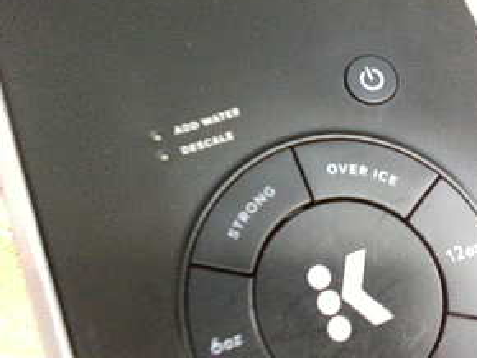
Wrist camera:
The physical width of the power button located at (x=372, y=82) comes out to 1 centimeter.
